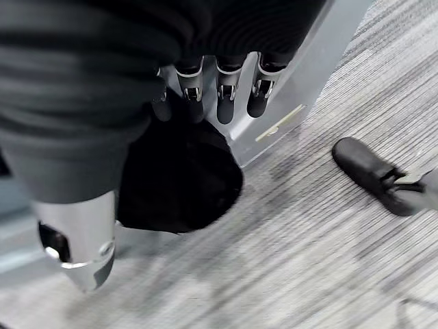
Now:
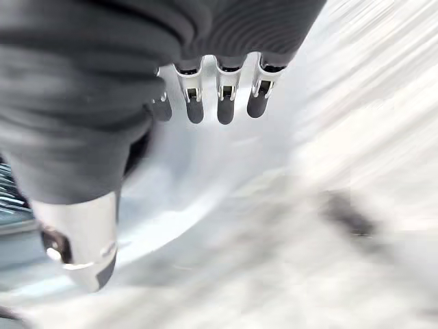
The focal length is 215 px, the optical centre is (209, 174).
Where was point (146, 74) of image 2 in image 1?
on the gripper
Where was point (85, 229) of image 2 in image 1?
on the gripper
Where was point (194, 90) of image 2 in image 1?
on the gripper
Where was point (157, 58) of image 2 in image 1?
on the gripper
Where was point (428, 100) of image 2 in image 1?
[421, 60]
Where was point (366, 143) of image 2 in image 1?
[364, 97]
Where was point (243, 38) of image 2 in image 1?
on the gripper
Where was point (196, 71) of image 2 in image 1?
on the gripper
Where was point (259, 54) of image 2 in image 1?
on the gripper
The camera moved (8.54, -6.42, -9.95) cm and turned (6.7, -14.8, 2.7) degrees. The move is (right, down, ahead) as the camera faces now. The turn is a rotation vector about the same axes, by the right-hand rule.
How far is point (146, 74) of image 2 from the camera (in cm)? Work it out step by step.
In image 1: it moves with the camera, so can't triangulate
Depth: about 6.3 cm
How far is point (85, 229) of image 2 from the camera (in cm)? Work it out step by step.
In image 1: it moves with the camera, so can't triangulate
Depth: about 7.5 cm
